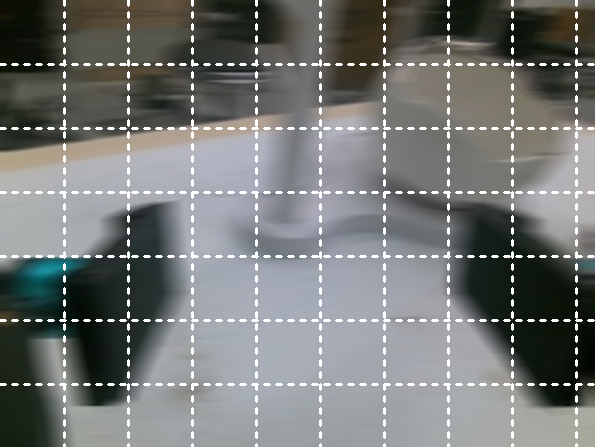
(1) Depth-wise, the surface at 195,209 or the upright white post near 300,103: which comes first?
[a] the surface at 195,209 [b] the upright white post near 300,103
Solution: b
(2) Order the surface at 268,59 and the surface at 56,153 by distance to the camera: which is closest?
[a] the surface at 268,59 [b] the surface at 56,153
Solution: a
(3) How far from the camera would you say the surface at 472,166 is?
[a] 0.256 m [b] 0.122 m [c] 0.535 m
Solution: a
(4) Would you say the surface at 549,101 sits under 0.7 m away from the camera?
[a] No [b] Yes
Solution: b
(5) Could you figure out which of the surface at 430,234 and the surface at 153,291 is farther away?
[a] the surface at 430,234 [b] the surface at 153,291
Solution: a
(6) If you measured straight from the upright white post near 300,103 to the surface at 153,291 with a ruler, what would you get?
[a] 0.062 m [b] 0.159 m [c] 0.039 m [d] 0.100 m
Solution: b
